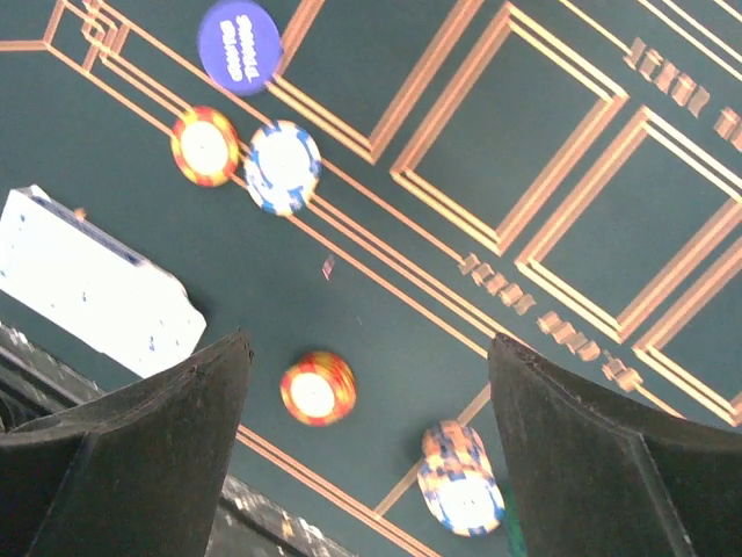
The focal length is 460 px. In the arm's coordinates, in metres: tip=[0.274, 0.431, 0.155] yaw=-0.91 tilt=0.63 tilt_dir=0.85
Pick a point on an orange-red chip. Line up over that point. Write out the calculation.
Orange-red chip: at (204, 142)
Where the gripper would land: (398, 262)
Offset right in the image ≈ -0.114 m
Offset up in the image ≈ 0.071 m
Image right, in the arm's axes = (cos(yaw), sin(yaw)) = (cos(-0.91), sin(-0.91)) = (0.614, -0.790)
Image up, in the arm's axes = (-sin(yaw), cos(yaw)) = (0.790, 0.614)
Move = offset right · image right + offset up · image up = -0.114 · (0.614, -0.790) + 0.071 · (0.790, 0.614) = (-0.014, 0.134) m
Goal = tip + move = (0.274, 0.431) + (-0.014, 0.134) = (0.260, 0.565) m
Length of the move = √((-0.014)² + 0.134²) = 0.135 m
Already lined up (within 0.02 m)? 0.135 ≥ 0.02, so no
